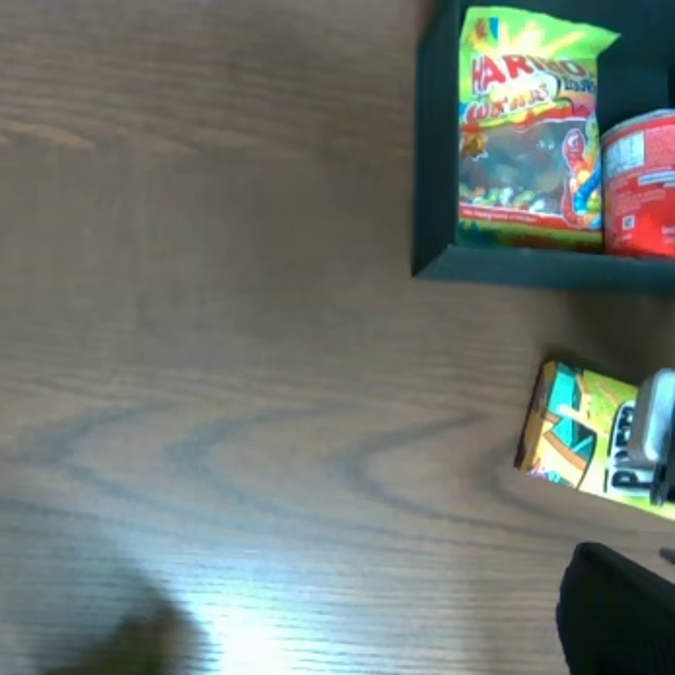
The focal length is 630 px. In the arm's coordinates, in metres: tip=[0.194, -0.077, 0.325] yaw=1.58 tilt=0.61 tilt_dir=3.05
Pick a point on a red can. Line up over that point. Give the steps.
Red can: at (660, 148)
Where the gripper would land: (230, 475)
Error right in the picture: about 0.269 m
Error up in the picture: about 0.210 m
Picture right, in the arm's axes = (cos(yaw), sin(yaw)) = (cos(1.58), sin(1.58)) = (-0.009, 1.000)
Picture up, in the arm's axes = (-sin(yaw), cos(yaw)) = (-1.000, -0.009)
Move = error right * picture right + error up * picture up = 0.269 * (-0.009, 1.000) + 0.210 * (-1.000, -0.009) = (-0.212, 0.267) m
Target = tip + move = (0.194, -0.077) + (-0.212, 0.267) = (-0.018, 0.190) m
Distance to move = sqrt((-0.212)^2 + 0.267^2) = 0.341 m
Already lined up (within 0.02 m)? 0.341 >= 0.02, so no
